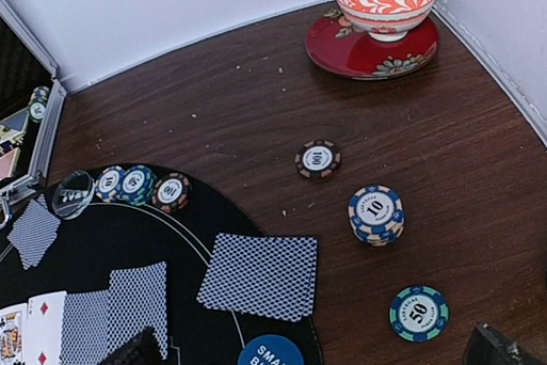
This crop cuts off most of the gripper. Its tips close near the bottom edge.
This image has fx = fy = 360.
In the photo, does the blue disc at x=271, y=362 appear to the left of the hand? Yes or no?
Yes.
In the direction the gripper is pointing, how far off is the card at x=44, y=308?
128 mm.
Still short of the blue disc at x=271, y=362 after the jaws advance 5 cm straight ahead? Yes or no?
Yes.
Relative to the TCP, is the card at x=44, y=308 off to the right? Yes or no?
No.
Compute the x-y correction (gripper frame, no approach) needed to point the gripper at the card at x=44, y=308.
Left: 269 mm / down: 157 mm.
